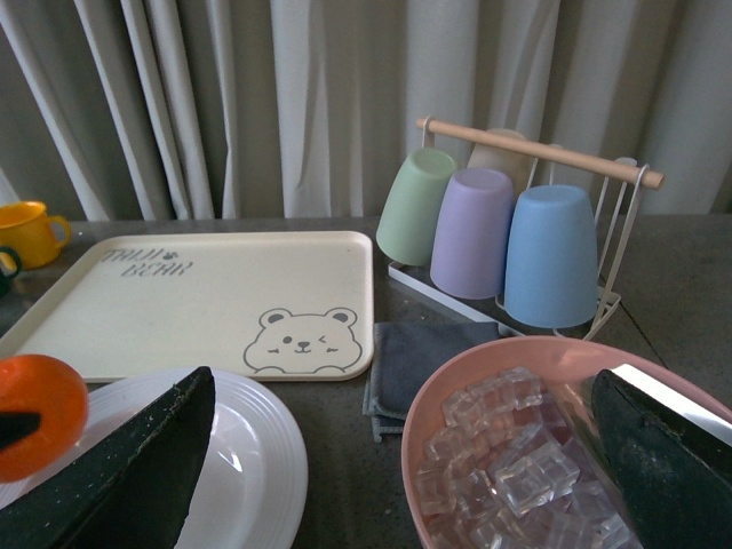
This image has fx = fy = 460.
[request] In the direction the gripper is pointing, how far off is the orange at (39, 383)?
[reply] 13cm.
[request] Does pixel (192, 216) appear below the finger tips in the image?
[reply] No.
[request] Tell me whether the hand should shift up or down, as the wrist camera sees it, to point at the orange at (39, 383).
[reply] Down.
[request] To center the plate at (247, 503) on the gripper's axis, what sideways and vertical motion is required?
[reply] 9cm to the left / 22cm down.
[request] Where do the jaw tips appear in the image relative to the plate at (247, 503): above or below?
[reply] Above.
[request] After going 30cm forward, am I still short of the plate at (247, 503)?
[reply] No.
